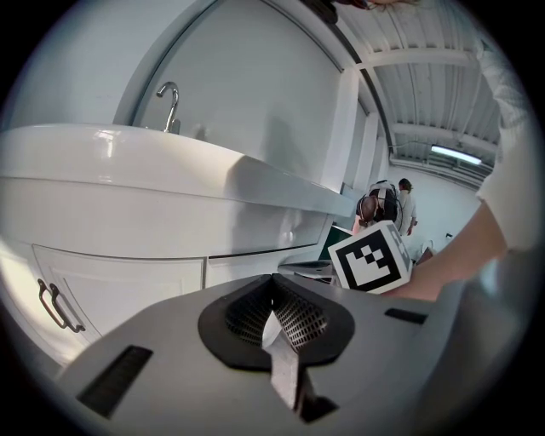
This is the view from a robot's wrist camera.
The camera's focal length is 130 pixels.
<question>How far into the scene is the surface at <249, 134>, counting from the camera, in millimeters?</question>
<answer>The surface at <249, 134> sits about 676 millimeters away.</answer>
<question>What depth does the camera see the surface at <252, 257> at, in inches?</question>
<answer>Depth: 8.4 inches.</answer>
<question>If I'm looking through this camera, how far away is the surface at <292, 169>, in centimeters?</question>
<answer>95.9 centimeters.</answer>
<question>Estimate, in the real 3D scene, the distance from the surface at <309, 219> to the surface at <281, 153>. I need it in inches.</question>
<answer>Roughly 28.8 inches in a straight line.</answer>
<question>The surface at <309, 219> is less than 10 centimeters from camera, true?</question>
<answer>no</answer>
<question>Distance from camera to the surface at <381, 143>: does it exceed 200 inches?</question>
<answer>no</answer>
